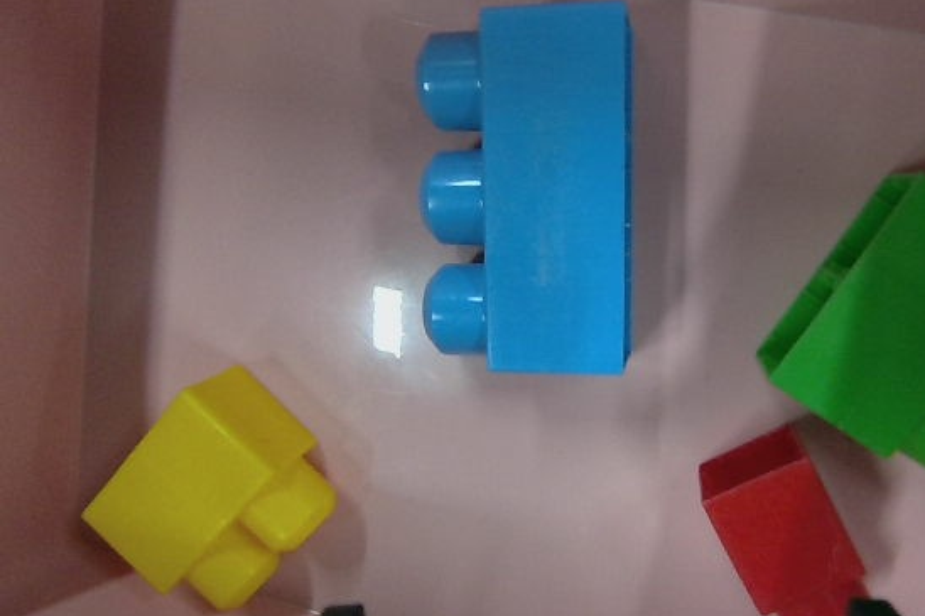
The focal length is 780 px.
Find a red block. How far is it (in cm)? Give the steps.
Location: (770, 510)
Edges: (736, 571), (840, 518)
Span in the image = sqrt((840 - 736)^2 + (571 - 518)^2) = 117 px
Real span: about 3.2 cm
Depth = focal length * real span / span in the image = 780 * 3.2 / 117 = 21.3 cm
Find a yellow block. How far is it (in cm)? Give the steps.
Location: (215, 493)
Edges: (141, 572), (292, 415)
Span in the image = sqrt((292 - 141)^2 + (572 - 415)^2) = 218 px
Real span: about 6.9 cm
Depth = focal length * real span / span in the image = 780 * 6.9 / 218 = 24.7 cm
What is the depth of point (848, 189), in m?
0.222
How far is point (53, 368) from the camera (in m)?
0.259
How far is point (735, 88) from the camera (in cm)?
22.2
